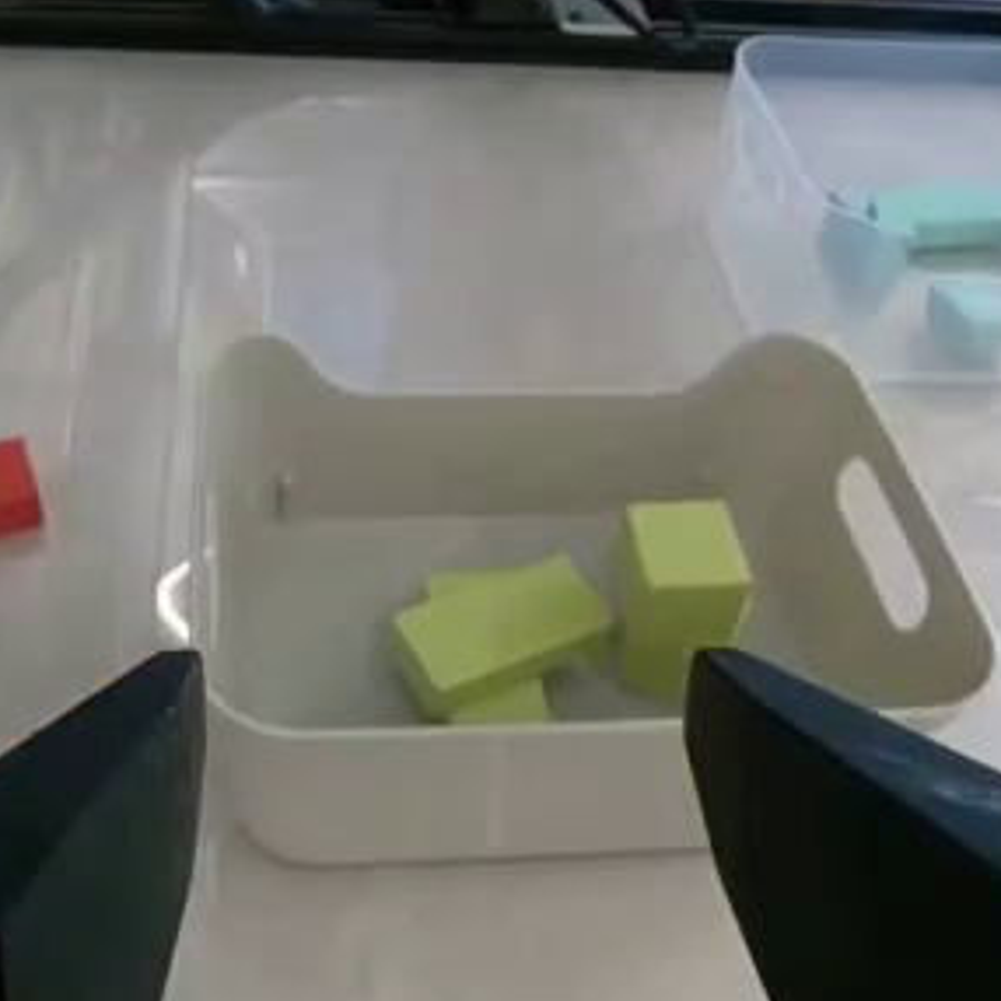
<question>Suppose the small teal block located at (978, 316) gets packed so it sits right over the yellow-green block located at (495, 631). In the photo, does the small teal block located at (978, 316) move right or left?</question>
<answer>left</answer>
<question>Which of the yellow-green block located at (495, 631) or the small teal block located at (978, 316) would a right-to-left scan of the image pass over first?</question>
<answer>the small teal block</answer>
